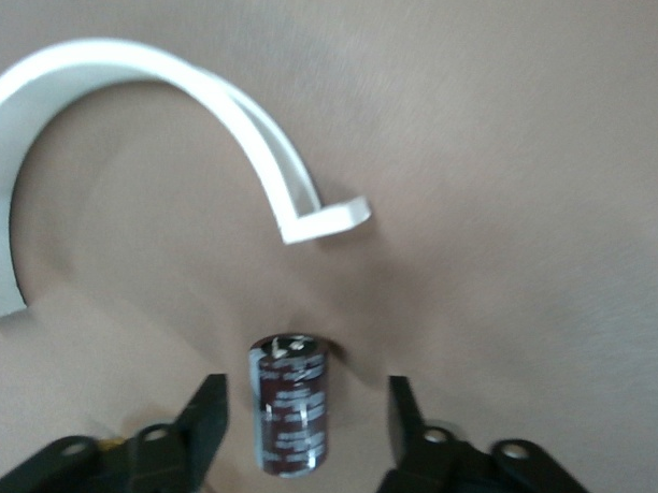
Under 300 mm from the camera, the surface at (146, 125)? yep
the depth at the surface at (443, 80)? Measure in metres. 0.143 m
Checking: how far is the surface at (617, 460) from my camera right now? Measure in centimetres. 15.1 cm
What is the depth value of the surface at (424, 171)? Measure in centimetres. 14.9 cm
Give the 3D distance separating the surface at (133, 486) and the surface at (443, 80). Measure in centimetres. 14.5 cm
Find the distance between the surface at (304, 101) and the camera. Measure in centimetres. 15.5 cm
